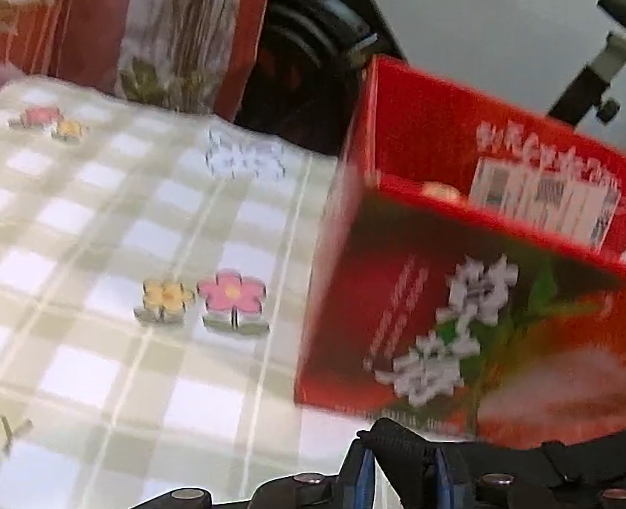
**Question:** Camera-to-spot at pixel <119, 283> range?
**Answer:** 31.8 centimeters.

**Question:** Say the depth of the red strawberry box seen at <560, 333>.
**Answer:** 23.3 centimeters.

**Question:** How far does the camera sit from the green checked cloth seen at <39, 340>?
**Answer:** 26.7 centimeters.

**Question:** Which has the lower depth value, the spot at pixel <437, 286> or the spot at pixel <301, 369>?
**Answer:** The spot at pixel <437, 286>.

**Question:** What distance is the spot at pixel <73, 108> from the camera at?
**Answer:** 50.3 centimeters.

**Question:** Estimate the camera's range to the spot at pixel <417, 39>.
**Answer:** 129.0 centimeters.

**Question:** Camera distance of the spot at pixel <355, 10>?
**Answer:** 105.4 centimeters.

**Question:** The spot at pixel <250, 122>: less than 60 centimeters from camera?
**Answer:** No.

